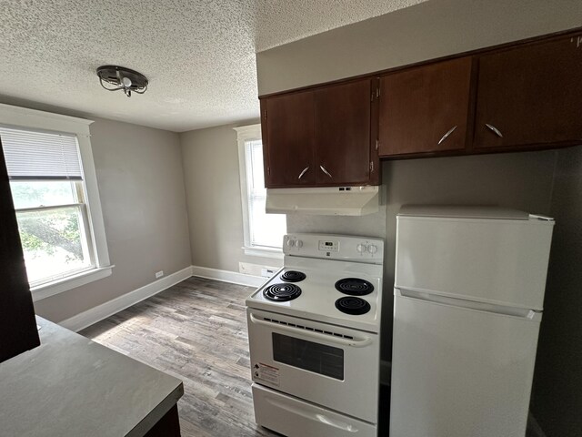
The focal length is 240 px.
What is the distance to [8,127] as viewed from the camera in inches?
86.5

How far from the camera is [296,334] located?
4.44 ft

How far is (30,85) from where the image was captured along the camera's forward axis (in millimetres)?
1973

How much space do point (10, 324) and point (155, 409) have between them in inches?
17.4

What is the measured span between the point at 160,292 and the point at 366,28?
4.01 metres

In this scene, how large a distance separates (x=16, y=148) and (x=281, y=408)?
3.22m

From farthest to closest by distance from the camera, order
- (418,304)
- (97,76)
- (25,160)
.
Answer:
(25,160)
(97,76)
(418,304)

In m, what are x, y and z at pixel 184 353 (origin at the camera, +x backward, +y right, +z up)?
(-2.33, -1.05, -1.32)

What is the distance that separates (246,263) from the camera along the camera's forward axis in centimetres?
378

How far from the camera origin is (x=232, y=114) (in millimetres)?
3090

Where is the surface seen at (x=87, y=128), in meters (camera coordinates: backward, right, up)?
(-2.76, -2.36, 1.04)

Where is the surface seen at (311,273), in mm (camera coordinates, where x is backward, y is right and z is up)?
(-1878, 161, -434)

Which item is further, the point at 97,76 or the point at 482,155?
the point at 97,76

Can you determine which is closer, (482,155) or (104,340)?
(482,155)

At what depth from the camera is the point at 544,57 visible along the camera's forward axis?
3.60ft

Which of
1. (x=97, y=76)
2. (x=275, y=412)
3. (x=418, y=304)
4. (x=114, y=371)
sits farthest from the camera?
(x=97, y=76)

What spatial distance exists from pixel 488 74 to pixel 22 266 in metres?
1.87

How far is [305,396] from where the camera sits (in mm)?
1410

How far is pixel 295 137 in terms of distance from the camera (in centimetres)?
166

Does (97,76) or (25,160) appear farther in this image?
(25,160)

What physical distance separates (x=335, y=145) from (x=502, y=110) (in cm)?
85

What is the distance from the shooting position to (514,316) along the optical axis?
3.60ft

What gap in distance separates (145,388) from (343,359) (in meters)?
0.94
